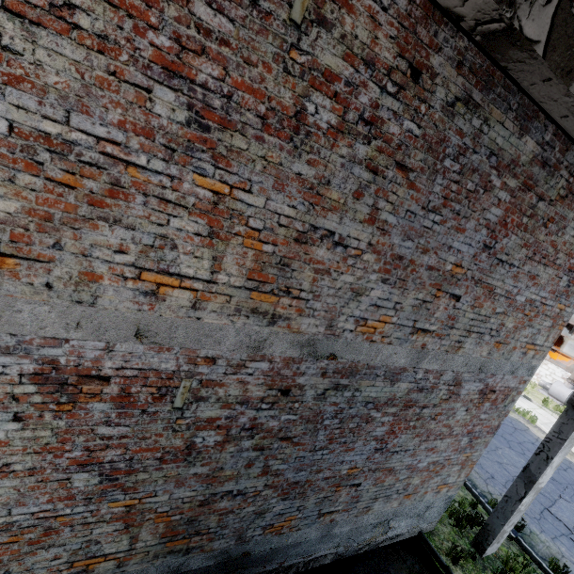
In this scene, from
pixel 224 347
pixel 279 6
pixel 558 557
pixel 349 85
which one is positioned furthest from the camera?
pixel 558 557

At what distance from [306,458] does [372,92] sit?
4454 mm

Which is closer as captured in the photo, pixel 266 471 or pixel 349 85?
pixel 349 85

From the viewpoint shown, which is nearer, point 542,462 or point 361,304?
point 361,304

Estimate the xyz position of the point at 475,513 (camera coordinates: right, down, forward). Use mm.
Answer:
(4779, 5726, 7658)

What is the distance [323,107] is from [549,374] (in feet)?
88.1

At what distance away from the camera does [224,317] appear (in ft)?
9.52

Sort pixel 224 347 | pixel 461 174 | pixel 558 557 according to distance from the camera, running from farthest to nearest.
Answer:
pixel 558 557 → pixel 461 174 → pixel 224 347

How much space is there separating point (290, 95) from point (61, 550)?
16.4 feet

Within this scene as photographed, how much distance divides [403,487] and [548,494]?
8.35 m

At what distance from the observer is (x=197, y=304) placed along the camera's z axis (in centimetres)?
274

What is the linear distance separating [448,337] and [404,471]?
9.42 feet

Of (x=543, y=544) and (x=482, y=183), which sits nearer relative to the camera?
(x=482, y=183)

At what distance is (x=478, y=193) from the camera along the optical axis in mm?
3524

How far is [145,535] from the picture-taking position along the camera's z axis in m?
3.65

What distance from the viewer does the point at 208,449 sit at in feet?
11.5

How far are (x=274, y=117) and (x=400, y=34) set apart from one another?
1.31 meters

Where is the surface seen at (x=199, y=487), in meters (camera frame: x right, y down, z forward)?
(-1.05, 2.42, 3.68)

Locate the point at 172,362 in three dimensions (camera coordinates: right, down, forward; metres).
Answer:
(-1.08, 0.72, 2.88)

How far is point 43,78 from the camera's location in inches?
71.2

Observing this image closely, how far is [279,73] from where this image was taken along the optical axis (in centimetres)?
226

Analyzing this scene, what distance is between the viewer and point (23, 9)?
1.67 metres

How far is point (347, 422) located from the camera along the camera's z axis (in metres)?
4.29
